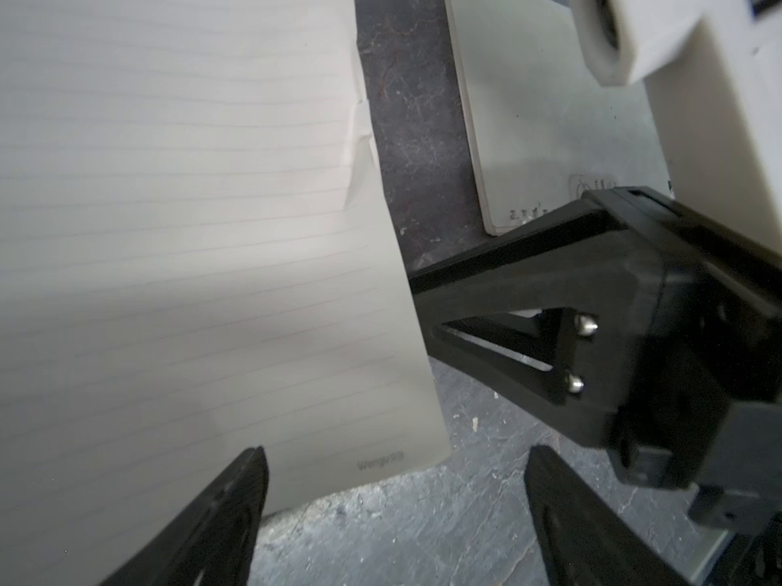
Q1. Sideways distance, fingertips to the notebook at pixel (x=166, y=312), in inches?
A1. 2.9 inches left

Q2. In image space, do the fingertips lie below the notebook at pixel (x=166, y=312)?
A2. Yes

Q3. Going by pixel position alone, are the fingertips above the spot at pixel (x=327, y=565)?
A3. Yes

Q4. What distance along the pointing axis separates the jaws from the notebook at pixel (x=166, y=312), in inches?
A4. About 1.2 inches

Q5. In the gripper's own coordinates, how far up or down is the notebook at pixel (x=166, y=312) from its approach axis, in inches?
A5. 1.2 inches up

